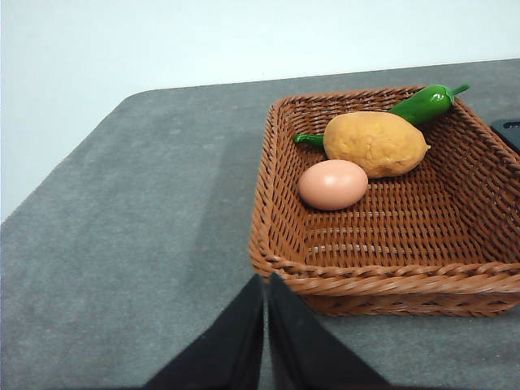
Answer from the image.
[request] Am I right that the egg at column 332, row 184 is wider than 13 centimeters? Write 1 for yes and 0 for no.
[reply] 0
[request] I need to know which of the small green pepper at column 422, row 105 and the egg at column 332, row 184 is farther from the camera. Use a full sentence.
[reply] Between the small green pepper at column 422, row 105 and the egg at column 332, row 184, the object deeper in the scene is the small green pepper.
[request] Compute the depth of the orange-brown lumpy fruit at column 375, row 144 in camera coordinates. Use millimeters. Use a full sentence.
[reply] The orange-brown lumpy fruit at column 375, row 144 appears at a camera distance of 326 millimeters.
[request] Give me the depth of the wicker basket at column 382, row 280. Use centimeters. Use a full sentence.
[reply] The distance between the lens and the wicker basket at column 382, row 280 is 19.2 centimeters.
